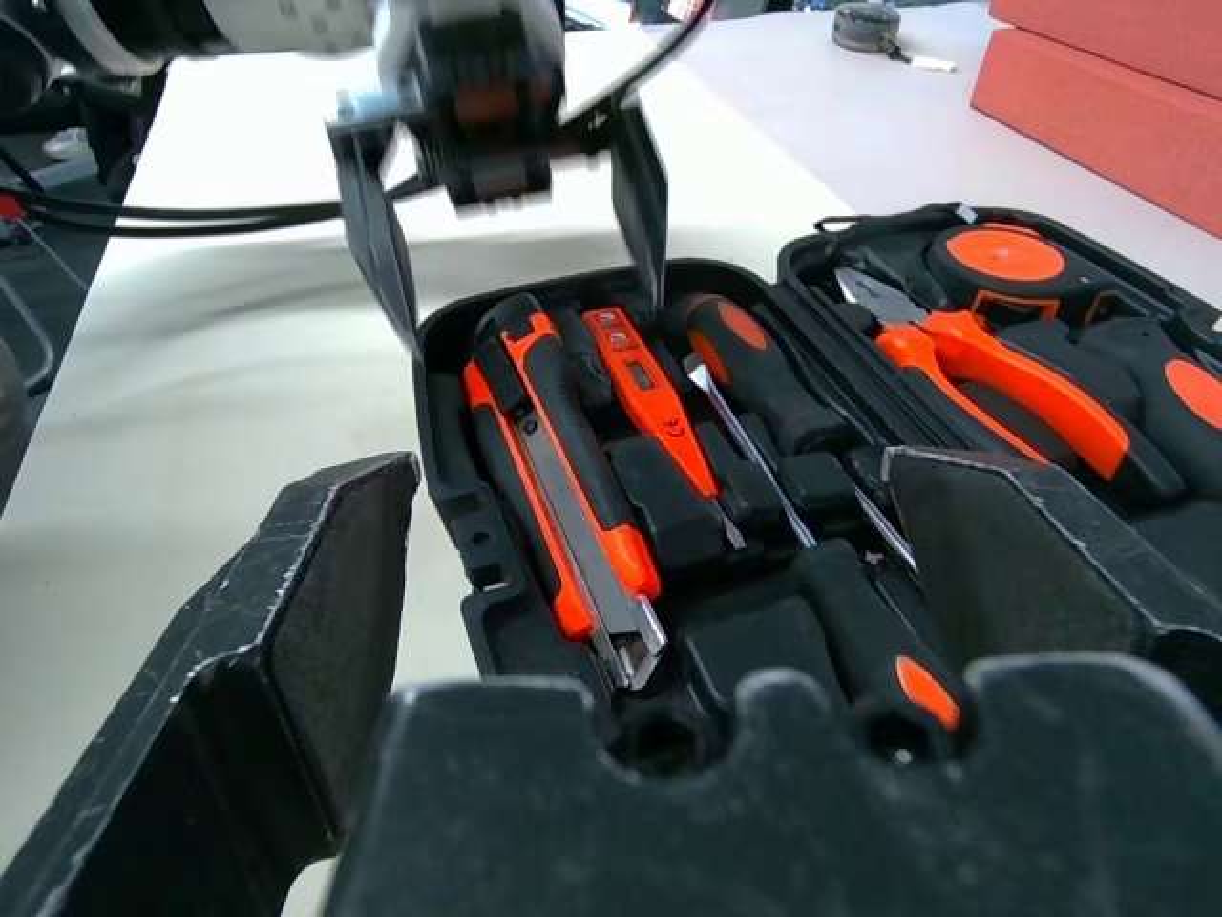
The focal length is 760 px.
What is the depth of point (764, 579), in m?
0.21
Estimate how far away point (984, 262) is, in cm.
29.8
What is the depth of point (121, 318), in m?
0.34
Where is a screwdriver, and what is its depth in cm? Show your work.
Pixel: (545, 459)
Opposite edges: (516, 517), (613, 477)
Span in pixels = √((613 − 516)² + (517 − 477)²) = 105 px
Real span ≈ 3.1 cm
Depth = focal length × real span ÷ span in pixels = 760 × 3.1 ÷ 105 = 22.4 cm
